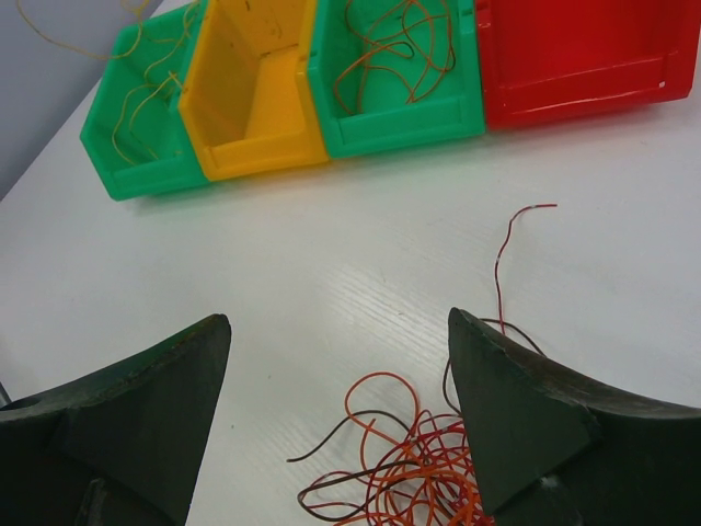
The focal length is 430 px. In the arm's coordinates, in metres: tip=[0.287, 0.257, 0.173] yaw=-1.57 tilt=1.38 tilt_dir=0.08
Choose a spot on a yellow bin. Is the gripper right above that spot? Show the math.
Yellow bin: at (246, 103)
Where the gripper would land: (433, 401)
Error right in the picture ≈ -0.156 m
Error up in the picture ≈ 0.300 m
Picture right, in the arm's axes = (cos(yaw), sin(yaw)) = (cos(-1.57), sin(-1.57)) = (0.001, -1.000)
Picture up, in the arm's axes = (-sin(yaw), cos(yaw)) = (1.000, 0.001)
Move = error right × picture right + error up × picture up = -0.156 × (0.001, -1.000) + 0.300 × (1.000, 0.001) = (0.300, 0.156) m
Target = tip + move = (0.287, 0.257) + (0.300, 0.156) = (0.587, 0.413) m
Distance to move = √(0.300² + 0.156²) = 0.338 m
Lined up (within 0.02 m)? 0.338 ≥ 0.02, so no
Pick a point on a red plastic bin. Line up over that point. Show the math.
Red plastic bin: at (561, 59)
Where the gripper would land: (433, 401)
Error right in the picture ≈ 0.126 m
Error up in the picture ≈ 0.240 m
Picture right, in the arm's axes = (cos(yaw), sin(yaw)) = (cos(-1.57), sin(-1.57)) = (0.001, -1.000)
Picture up, in the arm's axes = (-sin(yaw), cos(yaw)) = (1.000, 0.001)
Move = error right × picture right + error up × picture up = 0.126 × (0.001, -1.000) + 0.240 × (1.000, 0.001) = (0.240, -0.126) m
Target = tip + move = (0.287, 0.257) + (0.240, -0.126) = (0.527, 0.131) m
Distance to move = √(0.240² + (-0.126)²) = 0.271 m
Lined up already (within 0.02 m)? 0.271 ≥ 0.02, so no
